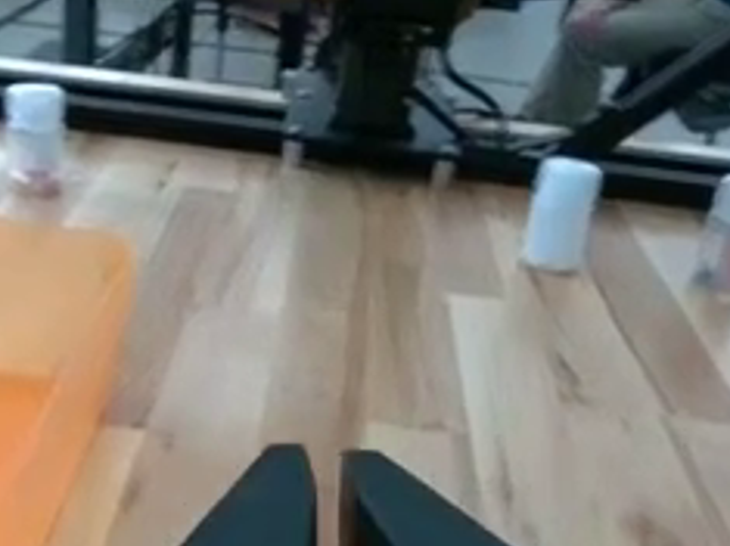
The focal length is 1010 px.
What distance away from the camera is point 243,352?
18.47 inches

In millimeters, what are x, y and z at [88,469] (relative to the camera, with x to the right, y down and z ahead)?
(-105, 75, 368)

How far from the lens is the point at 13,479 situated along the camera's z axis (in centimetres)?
26.7

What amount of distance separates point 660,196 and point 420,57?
0.197m

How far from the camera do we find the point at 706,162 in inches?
30.70

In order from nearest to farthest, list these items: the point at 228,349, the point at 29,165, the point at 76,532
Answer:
the point at 76,532
the point at 228,349
the point at 29,165

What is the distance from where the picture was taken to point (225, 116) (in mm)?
754

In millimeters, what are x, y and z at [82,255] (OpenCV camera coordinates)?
(-117, -7, 404)

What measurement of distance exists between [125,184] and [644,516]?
0.393 m

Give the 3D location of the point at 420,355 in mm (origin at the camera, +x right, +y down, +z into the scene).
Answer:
(25, 40, 492)

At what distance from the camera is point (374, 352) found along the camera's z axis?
488 mm

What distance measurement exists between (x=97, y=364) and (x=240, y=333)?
0.121 metres

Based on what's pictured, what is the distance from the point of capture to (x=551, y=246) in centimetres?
60.4

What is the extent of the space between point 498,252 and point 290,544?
0.554 metres

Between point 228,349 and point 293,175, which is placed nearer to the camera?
point 228,349

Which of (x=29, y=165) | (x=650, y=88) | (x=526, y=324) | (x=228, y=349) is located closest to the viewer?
(x=228, y=349)

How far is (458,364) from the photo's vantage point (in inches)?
19.19

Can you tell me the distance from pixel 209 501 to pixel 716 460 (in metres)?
0.219

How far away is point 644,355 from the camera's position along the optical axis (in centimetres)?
52.7

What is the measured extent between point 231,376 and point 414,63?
35.5 centimetres

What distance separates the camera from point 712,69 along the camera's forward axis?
0.697 m

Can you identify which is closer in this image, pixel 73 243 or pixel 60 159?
pixel 73 243

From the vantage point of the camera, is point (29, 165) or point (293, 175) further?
point (293, 175)
